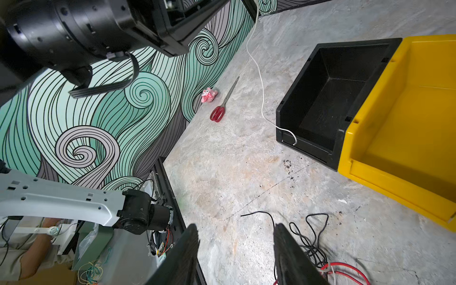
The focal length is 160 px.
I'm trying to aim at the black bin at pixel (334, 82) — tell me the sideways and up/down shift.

Move 21.0 cm to the right and 3.9 cm up.

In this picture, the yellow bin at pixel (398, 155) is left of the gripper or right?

right

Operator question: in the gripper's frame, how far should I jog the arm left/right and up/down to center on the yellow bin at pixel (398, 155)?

To line the gripper up with the yellow bin at pixel (398, 155) in its own frame, it should move 22.9 cm to the right and 3.0 cm down.

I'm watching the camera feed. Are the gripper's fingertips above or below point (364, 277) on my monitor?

The gripper's fingertips appear above point (364, 277) in the photo.

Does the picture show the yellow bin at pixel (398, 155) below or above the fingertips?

The yellow bin at pixel (398, 155) appears above the fingertips in the picture.

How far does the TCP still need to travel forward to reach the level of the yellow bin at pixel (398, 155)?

About 12.5 cm, forward only.

